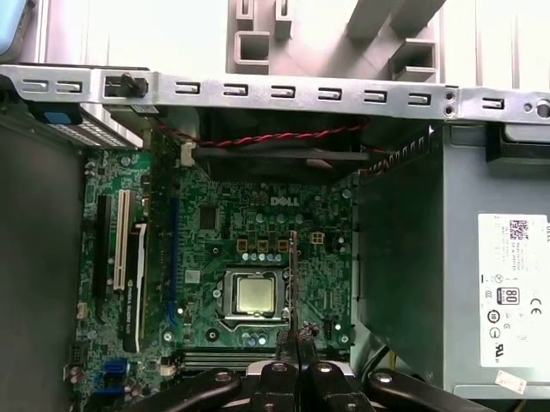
Q: Looking at this photo, what's the depth of the spot at pixel 76,55?
A: around 0.325 meters
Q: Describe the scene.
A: The photo looks down into an open computer case with a green circuit board inside. A processor sits near the middle of the board, and a grey metal box with a white label is on the right. Dark gripper parts reach in from the bottom edge.
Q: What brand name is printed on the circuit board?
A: DELL
Q: From the processor at 257,294, how far is the motherboard at 259,215?
A: around 0.071 meters
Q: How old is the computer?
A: Can't tell from the photo.
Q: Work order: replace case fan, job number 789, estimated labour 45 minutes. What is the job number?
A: The job number is 789.
Q: Kindly provide the distance between the spot at pixel 366,33 and the point at 448,257.
A: around 0.250 meters
